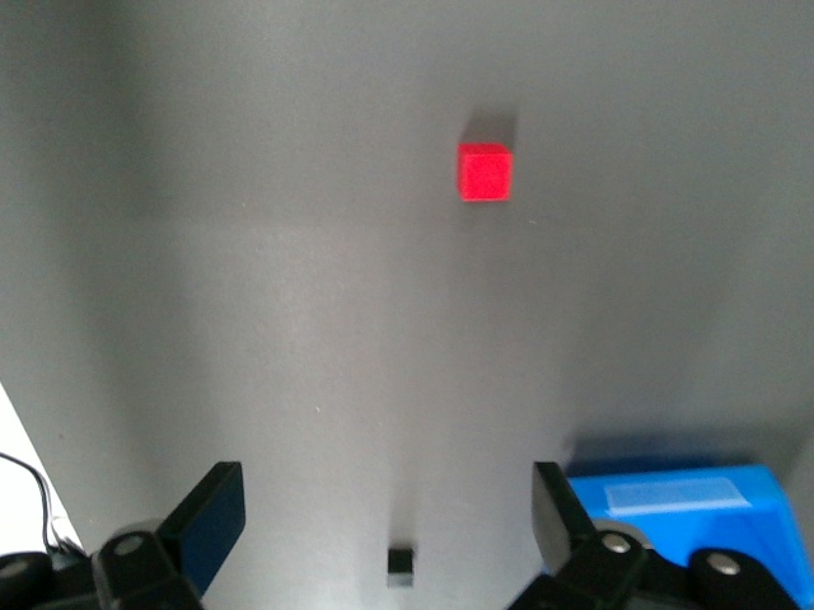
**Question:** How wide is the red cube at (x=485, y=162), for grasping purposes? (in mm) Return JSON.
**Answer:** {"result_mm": 39}

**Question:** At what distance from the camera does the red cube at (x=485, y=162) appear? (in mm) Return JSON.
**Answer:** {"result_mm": 361}

